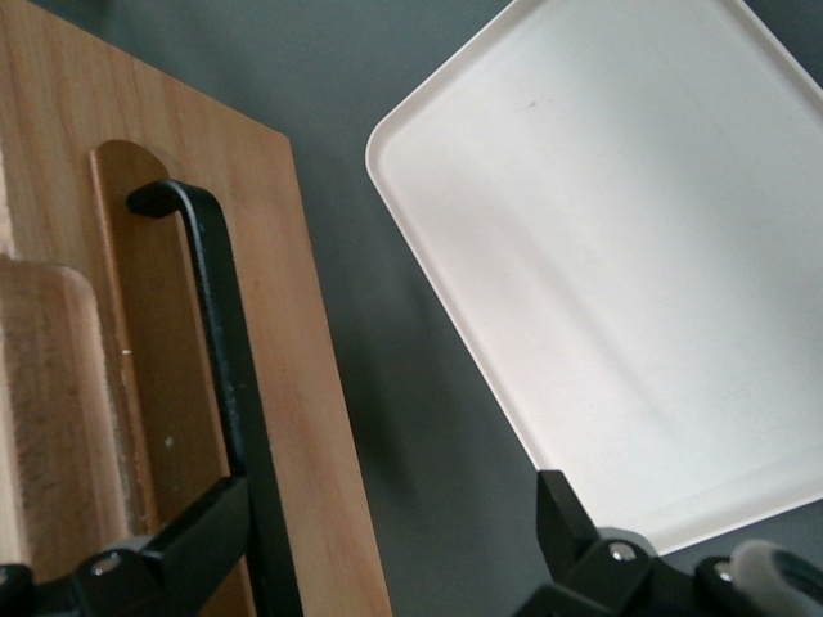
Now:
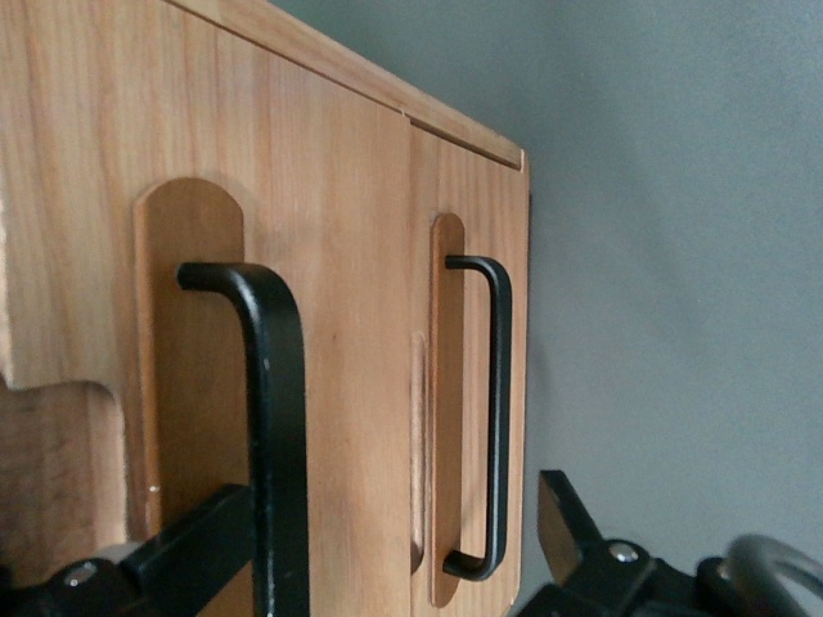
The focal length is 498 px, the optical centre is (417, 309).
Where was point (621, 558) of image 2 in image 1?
on the gripper
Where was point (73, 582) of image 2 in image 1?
on the gripper
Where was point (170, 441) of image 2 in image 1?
moved
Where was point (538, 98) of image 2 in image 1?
hidden
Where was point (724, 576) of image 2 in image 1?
on the gripper
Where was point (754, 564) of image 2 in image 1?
on the gripper
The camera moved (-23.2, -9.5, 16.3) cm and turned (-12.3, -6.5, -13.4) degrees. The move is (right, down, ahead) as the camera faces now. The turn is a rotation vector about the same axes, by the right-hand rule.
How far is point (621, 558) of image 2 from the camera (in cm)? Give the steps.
In image 1: it moves with the camera, so can't triangulate
Depth by eye ~ 9.2 cm
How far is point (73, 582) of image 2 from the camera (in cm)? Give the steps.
In image 1: it moves with the camera, so can't triangulate
Depth by eye ~ 9.4 cm
